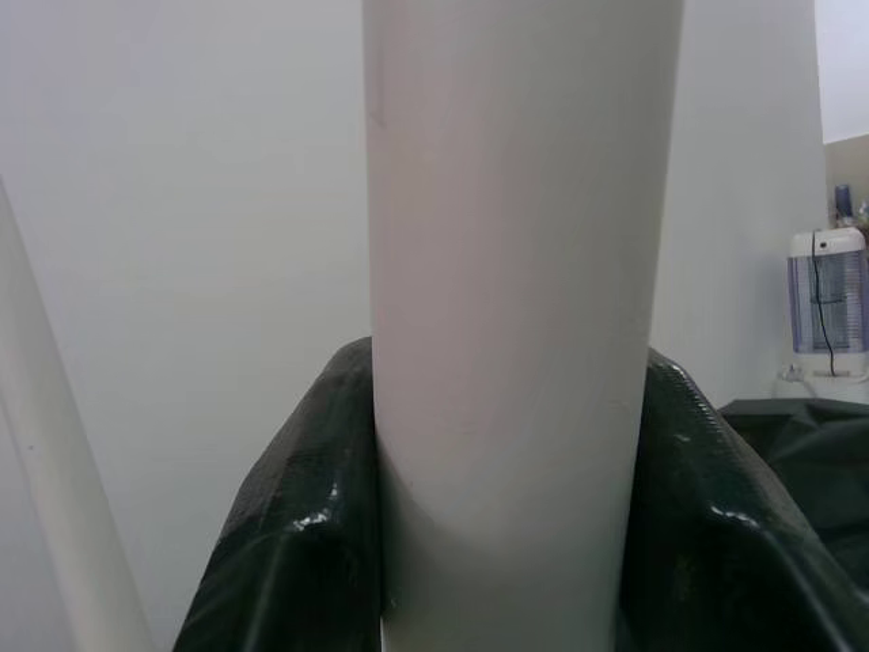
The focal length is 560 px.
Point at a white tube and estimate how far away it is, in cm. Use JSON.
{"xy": [520, 112], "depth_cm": 5.4}
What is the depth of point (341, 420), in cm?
6.4
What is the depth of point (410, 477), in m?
0.064
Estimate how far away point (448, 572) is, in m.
0.064
